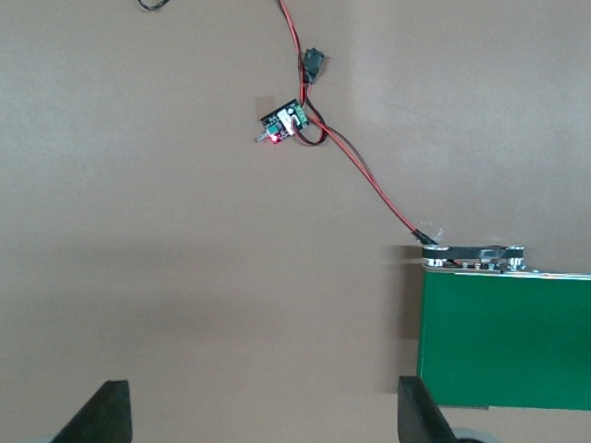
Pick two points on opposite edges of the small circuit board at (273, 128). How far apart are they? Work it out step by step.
Physical size: about 6.4 cm
Endpoints: (256, 139), (302, 111)
Apparent size = sqrt((302 - 256)^2 + (139 - 111)^2) = 54 px
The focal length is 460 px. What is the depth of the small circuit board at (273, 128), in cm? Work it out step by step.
Distance = focal length * physical size / apparent size = 460 * 6.4 / 54 = 54.5 cm
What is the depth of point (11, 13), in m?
0.546
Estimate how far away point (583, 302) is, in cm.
48.8
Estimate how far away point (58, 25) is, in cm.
54.6
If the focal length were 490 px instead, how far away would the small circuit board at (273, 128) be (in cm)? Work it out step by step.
Distance = focal length * physical size / apparent size = 490 * 6.4 / 54 = 58.1 cm
